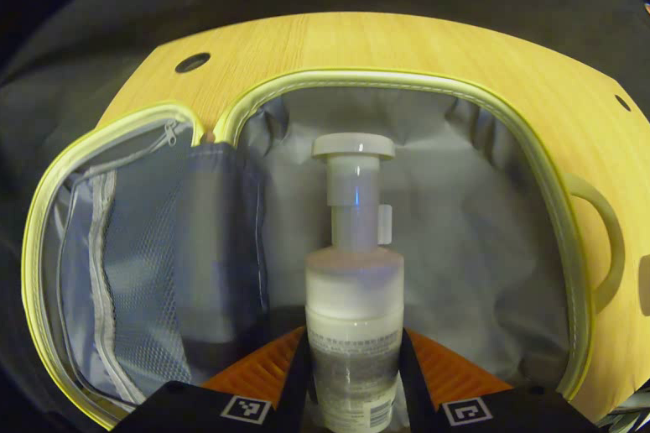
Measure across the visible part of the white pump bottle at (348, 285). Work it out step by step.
True size ≈ 4.0 cm
Edge pixels: (305, 285), (403, 285)
Size in the image = 403 - 305 = 98 px
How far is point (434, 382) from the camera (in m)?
0.085
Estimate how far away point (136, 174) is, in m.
0.165
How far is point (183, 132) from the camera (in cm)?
16.0
